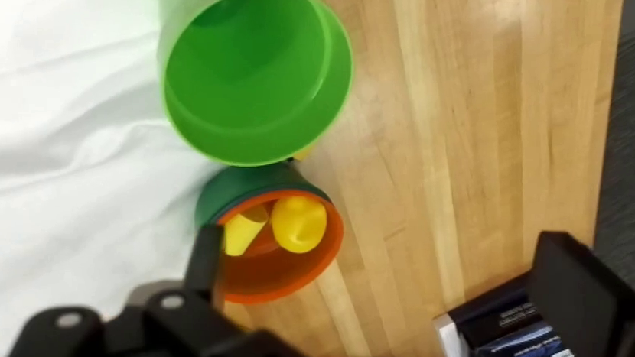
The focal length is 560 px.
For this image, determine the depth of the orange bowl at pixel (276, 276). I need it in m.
0.498 meters.
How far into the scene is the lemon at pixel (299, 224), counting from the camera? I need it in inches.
17.4 inches.
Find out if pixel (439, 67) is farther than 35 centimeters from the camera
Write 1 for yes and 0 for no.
1
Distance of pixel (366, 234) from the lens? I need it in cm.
57.1 centimeters.
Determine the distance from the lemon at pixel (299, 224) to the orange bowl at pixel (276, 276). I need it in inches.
3.1 inches.
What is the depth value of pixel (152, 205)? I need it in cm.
44.3 centimeters.
